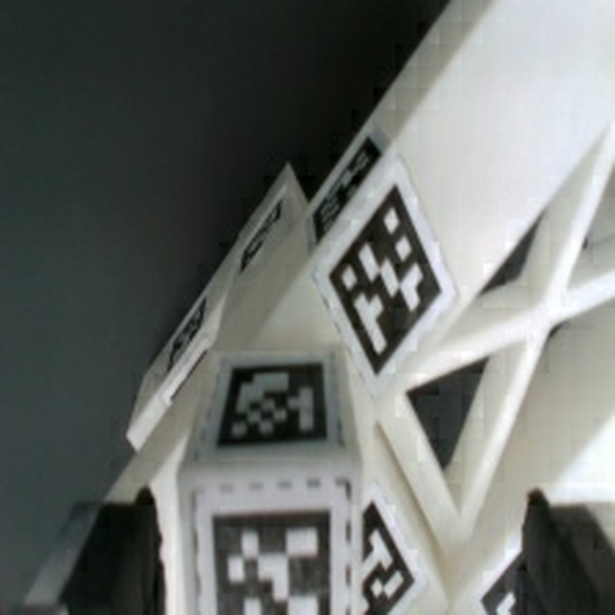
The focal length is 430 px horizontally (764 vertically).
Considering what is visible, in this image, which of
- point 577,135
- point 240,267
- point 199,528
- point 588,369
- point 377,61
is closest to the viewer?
point 199,528

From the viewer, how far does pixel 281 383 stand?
3.59 inches

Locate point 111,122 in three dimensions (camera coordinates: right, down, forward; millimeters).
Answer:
(-88, -44, 190)

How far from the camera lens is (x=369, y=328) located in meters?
0.107

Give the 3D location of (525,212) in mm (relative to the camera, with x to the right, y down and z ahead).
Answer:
(51, -12, 104)

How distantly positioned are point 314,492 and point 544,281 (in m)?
0.081

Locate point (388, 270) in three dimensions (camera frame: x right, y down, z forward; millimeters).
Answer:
(19, -4, 105)

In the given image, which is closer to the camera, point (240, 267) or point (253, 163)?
point (240, 267)

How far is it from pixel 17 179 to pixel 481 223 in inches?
7.60

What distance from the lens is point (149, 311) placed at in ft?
0.680

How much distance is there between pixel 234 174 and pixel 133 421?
75mm

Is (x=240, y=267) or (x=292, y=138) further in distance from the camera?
(x=292, y=138)

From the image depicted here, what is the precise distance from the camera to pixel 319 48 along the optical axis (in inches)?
7.45

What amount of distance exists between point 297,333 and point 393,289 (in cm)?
2.4

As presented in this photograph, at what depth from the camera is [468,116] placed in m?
0.099

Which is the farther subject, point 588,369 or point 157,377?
point 157,377

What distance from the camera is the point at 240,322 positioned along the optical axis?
0.399ft

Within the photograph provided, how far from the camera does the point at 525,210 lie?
0.104 metres

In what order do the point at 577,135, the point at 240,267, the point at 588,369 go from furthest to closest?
the point at 240,267 > the point at 588,369 > the point at 577,135

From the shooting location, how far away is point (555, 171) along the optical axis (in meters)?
0.103

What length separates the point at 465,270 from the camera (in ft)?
0.348

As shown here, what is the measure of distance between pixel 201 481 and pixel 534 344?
9.3 cm

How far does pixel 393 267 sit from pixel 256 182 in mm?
107
